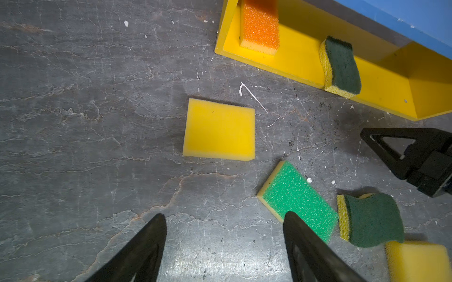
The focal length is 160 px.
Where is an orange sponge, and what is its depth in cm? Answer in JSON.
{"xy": [259, 22], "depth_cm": 28.3}
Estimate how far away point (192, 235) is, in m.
0.202
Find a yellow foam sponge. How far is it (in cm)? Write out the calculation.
Position in the image: (220, 131)
Edges: (186, 126), (255, 133)
Span in the image = √((255 − 186)² + (133 − 126)²) = 69 px
True span ≈ 9.7 cm
Distance = focal length × true span / span in the image = 160 × 9.7 / 69 = 22.5 cm
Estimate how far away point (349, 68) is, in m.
0.315
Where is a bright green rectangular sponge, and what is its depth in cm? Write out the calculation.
Position in the image: (286, 194)
Edges: (270, 176), (329, 239)
Span in the image = √((329 − 270)² + (239 − 176)²) = 86 px
True span ≈ 12.1 cm
Distance = focal length × true span / span in the image = 160 × 12.1 / 86 = 22.5 cm
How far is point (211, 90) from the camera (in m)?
0.260
